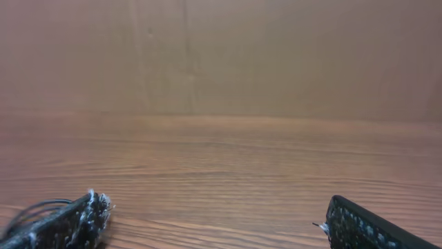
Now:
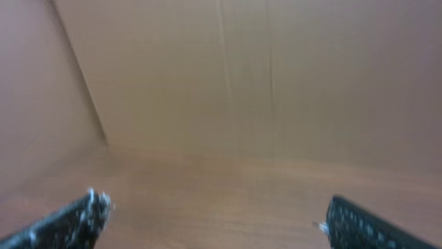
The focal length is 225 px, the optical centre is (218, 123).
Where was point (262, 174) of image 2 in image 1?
[177, 128]
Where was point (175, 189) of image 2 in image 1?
[58, 150]
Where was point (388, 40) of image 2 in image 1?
out of view
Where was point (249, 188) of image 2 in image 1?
[159, 141]
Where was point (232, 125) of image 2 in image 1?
[142, 76]
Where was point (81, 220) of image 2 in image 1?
on the gripper
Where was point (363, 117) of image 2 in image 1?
[281, 58]
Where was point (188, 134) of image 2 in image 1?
[87, 92]
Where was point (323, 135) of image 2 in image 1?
[243, 81]
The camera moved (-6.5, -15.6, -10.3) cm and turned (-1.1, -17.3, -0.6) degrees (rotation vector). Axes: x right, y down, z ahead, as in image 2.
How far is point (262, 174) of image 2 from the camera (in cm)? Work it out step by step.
In image 1: (177, 128)
Lens distortion: small
Corrected for the turn = (177, 128) rotated by (1.1, 17.3, 0.6) degrees = (245, 124)
Disparity in y = 124 − 174 = -50 px
Pixels from centre = 124 − 123 = 1 px
Depth = (focal length × move down − pixels from centre × move ahead) ÷ disparity = (225 × (-15.6) − 1 × (-10.3)) ÷ (-50) = (-3510 − (-10.3)) ÷ (-50) = -3499.7 ÷ (-50) = 70.0 cm
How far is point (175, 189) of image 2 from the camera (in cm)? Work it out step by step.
In image 1: (58, 150)
Lens distortion: small
Corrected for the turn = (58, 150) rotated by (1.1, 17.3, 0.6) degrees = (144, 141)
Disparity in y = 141 − 189 = -48 px
Pixels from centre = 141 − 123 = 18 px
Depth = (focal length × move down − pixels from centre × move ahead) ÷ disparity = (225 × (-15.6) − 18 × (-10.3)) ÷ (-48) = (-3510 − (-185.4)) ÷ (-48) = -3324.6 ÷ (-48) = 69.3 cm
